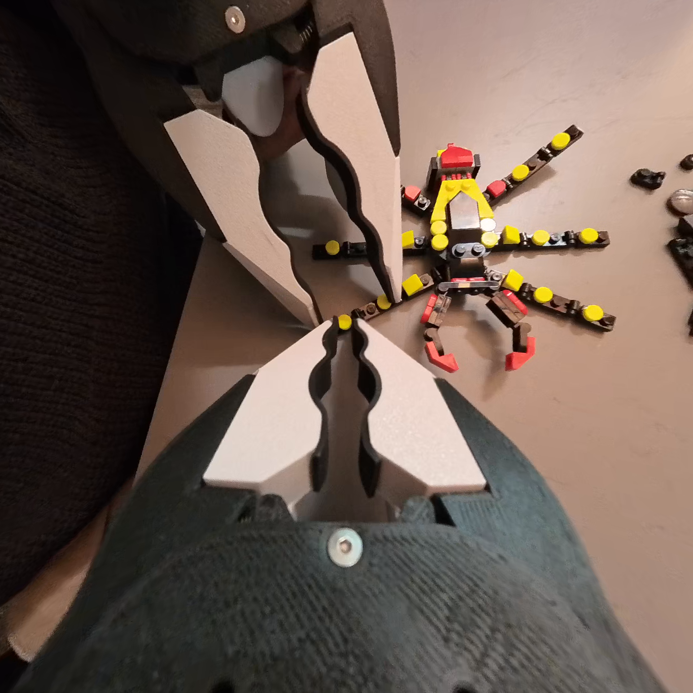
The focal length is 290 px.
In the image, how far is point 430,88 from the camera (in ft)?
0.64

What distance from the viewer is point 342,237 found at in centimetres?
17.6

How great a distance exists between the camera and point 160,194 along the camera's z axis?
0.607ft

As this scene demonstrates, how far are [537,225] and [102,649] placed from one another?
0.22 m

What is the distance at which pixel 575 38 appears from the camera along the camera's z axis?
192mm

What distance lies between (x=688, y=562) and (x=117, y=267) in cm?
30.1

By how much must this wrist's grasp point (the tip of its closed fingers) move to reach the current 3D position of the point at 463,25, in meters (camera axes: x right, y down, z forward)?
(0.082, -0.210, 0.051)

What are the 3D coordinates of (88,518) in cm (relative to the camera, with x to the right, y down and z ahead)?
(-14.0, 9.3, 15.8)

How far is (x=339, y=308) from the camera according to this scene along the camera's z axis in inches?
6.53

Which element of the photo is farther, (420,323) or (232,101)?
(420,323)

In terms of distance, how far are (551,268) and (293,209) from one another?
0.506ft

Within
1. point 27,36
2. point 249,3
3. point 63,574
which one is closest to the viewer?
point 249,3

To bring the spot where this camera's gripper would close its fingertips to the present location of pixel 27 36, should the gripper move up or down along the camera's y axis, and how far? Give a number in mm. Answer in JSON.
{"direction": "up", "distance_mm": 145}

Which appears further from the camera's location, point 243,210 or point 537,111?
point 537,111

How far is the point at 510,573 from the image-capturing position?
4.7cm

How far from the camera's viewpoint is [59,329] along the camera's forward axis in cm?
13.6

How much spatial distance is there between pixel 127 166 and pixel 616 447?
301 millimetres

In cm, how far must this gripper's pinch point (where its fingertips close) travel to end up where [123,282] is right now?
12.1

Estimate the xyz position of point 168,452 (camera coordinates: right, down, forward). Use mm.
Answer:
(-43, 26, 70)

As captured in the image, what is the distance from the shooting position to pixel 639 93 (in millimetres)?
178

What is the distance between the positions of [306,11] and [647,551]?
0.821 ft

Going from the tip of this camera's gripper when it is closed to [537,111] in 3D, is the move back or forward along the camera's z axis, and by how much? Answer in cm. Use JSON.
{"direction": "forward", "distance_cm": 3.0}

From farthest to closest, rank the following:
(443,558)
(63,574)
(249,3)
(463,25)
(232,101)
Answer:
(463,25)
(63,574)
(232,101)
(249,3)
(443,558)

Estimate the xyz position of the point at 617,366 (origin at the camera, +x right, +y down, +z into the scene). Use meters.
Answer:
(0.135, 0.010, 0.145)

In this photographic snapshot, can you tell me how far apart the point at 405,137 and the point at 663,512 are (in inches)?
9.45

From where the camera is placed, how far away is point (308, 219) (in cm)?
18.1

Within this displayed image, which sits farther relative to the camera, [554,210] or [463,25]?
[463,25]
